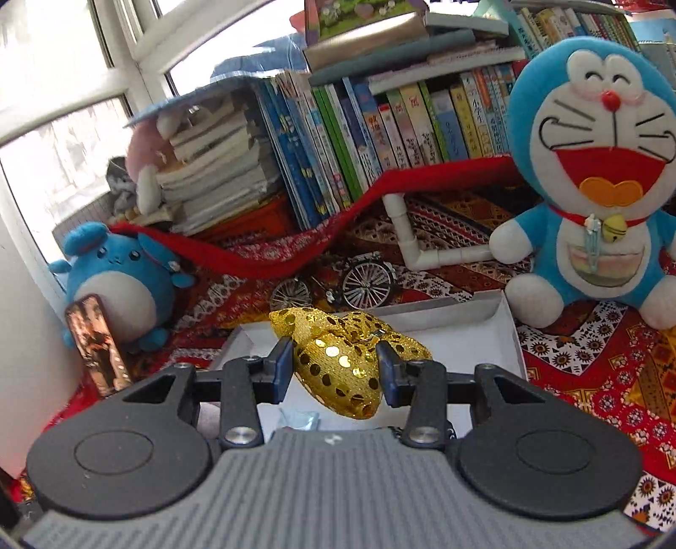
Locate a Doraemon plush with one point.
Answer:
(600, 178)

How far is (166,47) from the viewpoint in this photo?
0.524 m

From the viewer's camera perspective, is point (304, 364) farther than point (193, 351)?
No

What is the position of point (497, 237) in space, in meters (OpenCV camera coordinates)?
(0.146, -0.028, 0.253)

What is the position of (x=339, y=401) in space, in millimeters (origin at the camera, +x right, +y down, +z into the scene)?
(2, 55, 123)

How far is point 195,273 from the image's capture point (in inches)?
19.83

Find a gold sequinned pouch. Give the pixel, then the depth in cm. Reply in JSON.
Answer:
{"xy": [342, 363], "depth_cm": 12.7}

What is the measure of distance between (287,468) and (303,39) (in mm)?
609

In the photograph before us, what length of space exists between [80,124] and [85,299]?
16.77 inches

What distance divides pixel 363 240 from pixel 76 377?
1.826ft

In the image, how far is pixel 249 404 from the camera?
0.227ft

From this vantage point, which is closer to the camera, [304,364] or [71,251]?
[304,364]

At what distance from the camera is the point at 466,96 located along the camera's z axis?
32.5 cm

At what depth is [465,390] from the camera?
8.4cm

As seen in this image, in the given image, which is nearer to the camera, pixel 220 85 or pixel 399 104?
pixel 220 85

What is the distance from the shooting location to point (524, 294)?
0.235 meters

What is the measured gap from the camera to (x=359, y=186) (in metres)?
0.413

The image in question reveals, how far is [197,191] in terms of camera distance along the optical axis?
418 mm

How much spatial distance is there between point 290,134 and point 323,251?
0.158 meters
